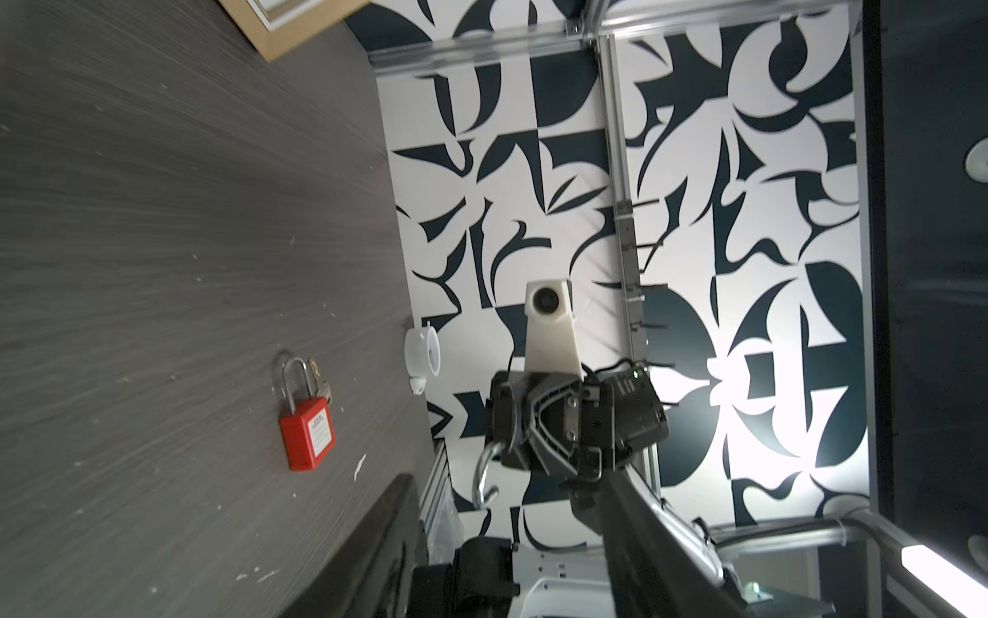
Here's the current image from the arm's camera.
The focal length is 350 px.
How should I move, left or right, to get my gripper in line with the red padlock? Reply in plain English.
The red padlock? left.
how far is the red padlock in front of gripper along the direction its pointing
(Unit: centimetres) No need to be exact. Reply in plain English.
It's 15 centimetres.
